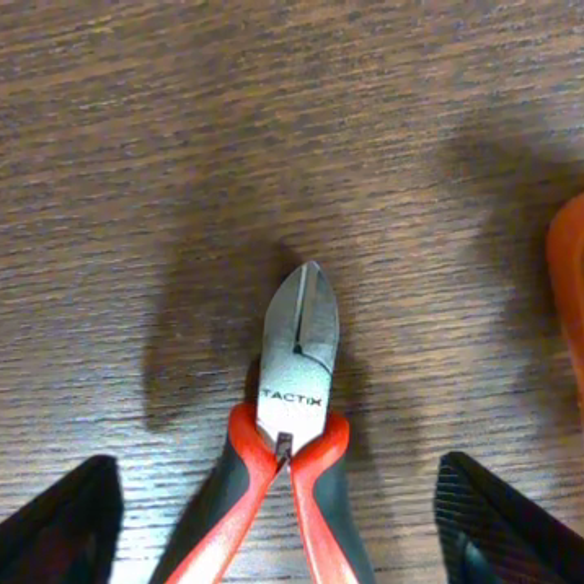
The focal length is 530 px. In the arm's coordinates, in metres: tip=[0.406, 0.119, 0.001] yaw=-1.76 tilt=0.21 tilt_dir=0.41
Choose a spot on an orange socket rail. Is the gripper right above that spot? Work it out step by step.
Orange socket rail: at (583, 359)
Going straight down, the gripper lands at: (276, 481)
Offset right in the image: about 0.050 m
Offset up in the image: about 0.025 m
Image right, in the arm's axes = (cos(yaw), sin(yaw)) = (cos(-1.76), sin(-1.76)) = (-0.188, -0.982)
Image up, in the arm's axes = (-sin(yaw), cos(yaw)) = (0.982, -0.188)
Move = offset right * image right + offset up * image up = 0.050 * (-0.188, -0.982) + 0.025 * (0.982, -0.188) = (0.015, -0.054) m
New position = tip + move = (0.406, 0.119) + (0.015, -0.054) = (0.421, 0.065) m
Length of the move = sqrt(0.015^2 + (-0.054)^2) = 0.056 m
Lined up (within 0.02 m)? 0.056 >= 0.02, so no
